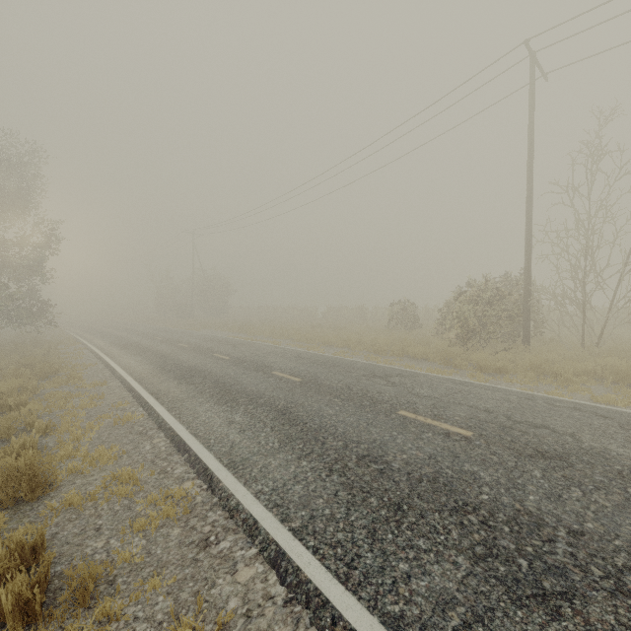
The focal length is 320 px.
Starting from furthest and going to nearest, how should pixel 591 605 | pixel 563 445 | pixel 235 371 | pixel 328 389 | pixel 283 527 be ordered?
pixel 235 371 → pixel 328 389 → pixel 563 445 → pixel 283 527 → pixel 591 605

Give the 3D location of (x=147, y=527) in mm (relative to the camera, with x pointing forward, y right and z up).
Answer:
(3912, -2084, -2635)

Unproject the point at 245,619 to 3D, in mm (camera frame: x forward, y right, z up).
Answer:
(2740, -612, -2642)

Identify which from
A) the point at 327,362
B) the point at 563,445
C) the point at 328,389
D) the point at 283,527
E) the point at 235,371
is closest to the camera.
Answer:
the point at 283,527

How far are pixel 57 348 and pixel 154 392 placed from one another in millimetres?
16103

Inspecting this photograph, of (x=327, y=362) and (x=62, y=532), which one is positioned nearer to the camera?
(x=62, y=532)

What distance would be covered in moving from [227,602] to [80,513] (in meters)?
2.69

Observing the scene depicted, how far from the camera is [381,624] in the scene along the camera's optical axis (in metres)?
2.51

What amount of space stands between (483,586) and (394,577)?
2.46 ft

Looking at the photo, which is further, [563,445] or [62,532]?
[563,445]

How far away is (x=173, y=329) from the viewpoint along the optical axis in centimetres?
2775

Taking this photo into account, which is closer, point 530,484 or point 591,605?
point 591,605

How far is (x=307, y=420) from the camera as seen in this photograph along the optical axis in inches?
252

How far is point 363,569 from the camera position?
118 inches

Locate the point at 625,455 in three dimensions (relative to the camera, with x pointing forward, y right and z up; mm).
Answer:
(4605, 4526, -2051)

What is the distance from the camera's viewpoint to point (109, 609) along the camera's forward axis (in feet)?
9.34

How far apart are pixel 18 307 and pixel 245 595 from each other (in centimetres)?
2555

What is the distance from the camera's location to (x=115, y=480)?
498 cm

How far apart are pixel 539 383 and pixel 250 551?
922cm

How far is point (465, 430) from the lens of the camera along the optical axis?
18.4 feet

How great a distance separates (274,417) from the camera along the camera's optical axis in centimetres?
667

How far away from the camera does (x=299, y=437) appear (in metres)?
5.71

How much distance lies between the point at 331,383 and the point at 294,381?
3.74 ft
